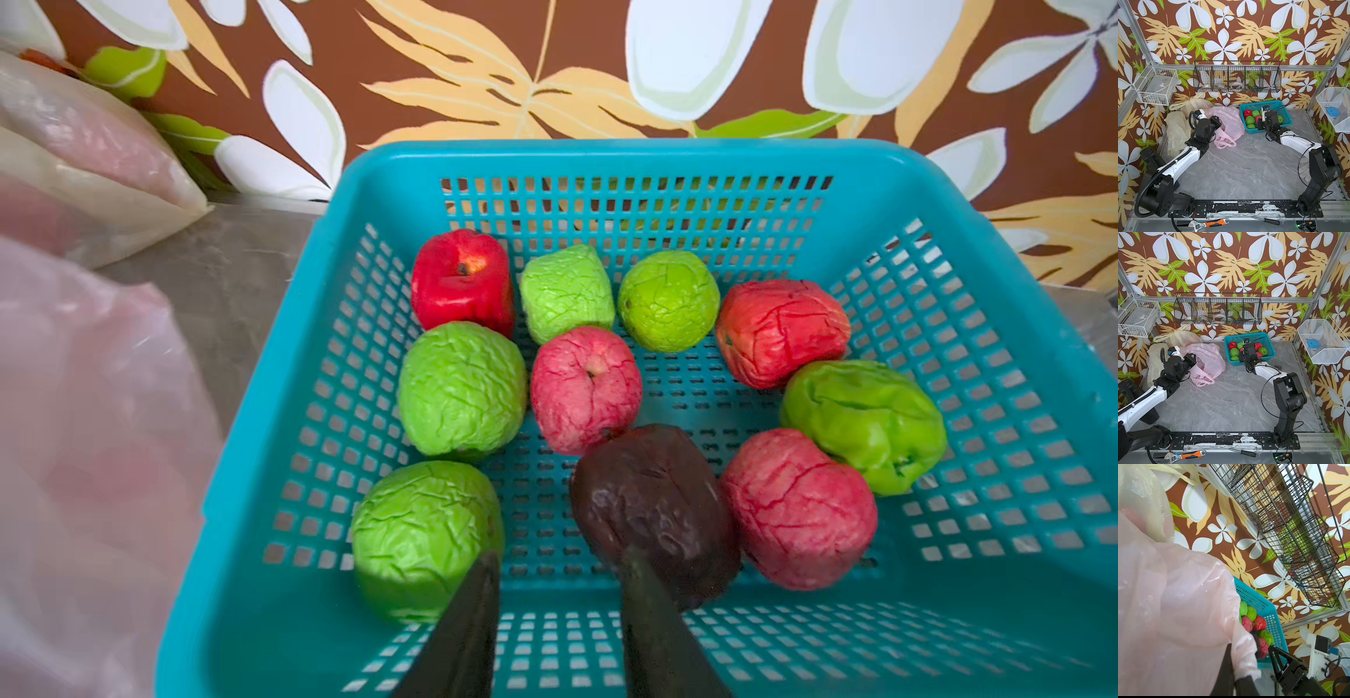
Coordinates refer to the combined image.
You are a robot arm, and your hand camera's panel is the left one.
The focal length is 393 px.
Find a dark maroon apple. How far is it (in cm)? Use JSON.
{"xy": [656, 514], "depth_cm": 17.3}
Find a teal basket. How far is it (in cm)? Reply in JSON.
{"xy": [604, 160], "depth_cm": 23.9}
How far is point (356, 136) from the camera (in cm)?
33.3
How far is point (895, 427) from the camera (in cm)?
18.5
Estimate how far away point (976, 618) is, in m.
0.175
